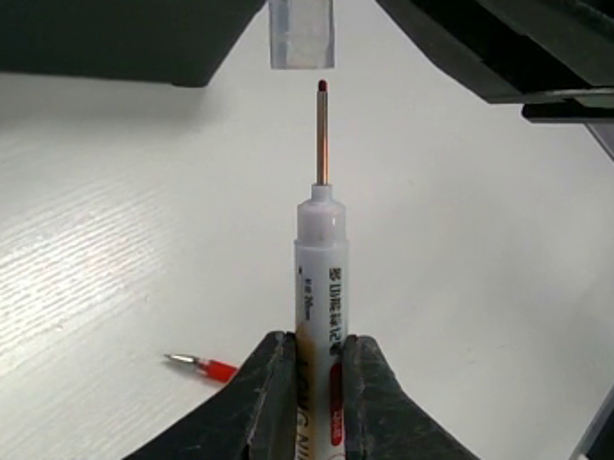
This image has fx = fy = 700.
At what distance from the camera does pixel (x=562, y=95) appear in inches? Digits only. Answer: 6.1
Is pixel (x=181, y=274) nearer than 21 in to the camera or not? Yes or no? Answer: Yes
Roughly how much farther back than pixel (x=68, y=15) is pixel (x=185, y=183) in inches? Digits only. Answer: 2.3
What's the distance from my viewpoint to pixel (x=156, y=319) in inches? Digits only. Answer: 15.7
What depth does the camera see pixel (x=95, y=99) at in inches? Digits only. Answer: 17.8
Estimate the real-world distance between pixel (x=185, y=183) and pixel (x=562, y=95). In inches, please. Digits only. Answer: 12.9
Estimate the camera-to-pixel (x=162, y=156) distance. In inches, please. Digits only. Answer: 18.0
